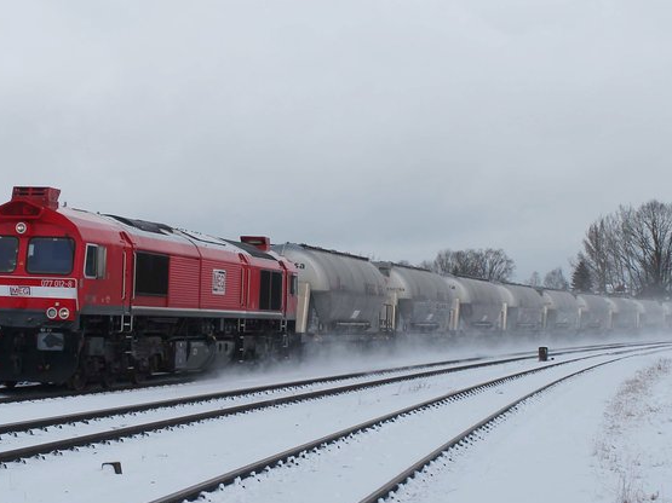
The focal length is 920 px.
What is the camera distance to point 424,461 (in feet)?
35.7

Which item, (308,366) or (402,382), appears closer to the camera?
(402,382)

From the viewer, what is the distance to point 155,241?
19.8 metres

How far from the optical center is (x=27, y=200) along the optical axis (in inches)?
678

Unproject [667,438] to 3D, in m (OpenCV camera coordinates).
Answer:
(4.97, 2.83, 14.22)

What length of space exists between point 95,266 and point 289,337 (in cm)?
1160

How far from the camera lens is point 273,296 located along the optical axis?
86.1ft

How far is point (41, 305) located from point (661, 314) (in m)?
71.1

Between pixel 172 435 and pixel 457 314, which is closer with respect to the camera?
pixel 172 435

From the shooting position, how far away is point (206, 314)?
2191 cm

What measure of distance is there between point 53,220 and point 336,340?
16.6 meters

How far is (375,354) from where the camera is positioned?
3775cm

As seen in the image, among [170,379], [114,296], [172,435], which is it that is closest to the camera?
[172,435]

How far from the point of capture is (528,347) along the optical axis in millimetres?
55765

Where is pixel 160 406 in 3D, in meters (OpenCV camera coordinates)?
(-3.00, 2.66, 15.45)

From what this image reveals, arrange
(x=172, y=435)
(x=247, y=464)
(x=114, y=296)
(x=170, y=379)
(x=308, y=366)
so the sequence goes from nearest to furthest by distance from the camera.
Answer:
1. (x=247, y=464)
2. (x=172, y=435)
3. (x=114, y=296)
4. (x=170, y=379)
5. (x=308, y=366)

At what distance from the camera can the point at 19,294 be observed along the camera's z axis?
16.7 meters

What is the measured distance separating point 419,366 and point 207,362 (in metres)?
10.6

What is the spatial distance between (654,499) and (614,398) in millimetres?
12690

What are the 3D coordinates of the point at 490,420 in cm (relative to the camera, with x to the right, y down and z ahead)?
(261, 288, 1585)

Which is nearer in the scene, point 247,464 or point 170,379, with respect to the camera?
point 247,464

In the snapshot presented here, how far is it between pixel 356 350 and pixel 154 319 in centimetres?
1690

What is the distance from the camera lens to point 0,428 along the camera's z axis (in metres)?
11.4
